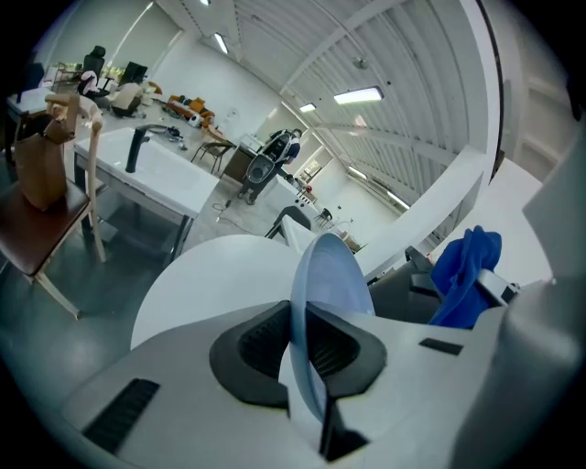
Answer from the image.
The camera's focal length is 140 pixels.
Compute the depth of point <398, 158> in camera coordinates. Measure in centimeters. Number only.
242.8
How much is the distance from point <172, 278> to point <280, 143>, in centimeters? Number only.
216.6
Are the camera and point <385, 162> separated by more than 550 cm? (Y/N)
N
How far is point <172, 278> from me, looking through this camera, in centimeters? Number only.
14.1
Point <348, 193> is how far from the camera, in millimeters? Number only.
4703
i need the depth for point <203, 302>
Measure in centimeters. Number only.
15.3
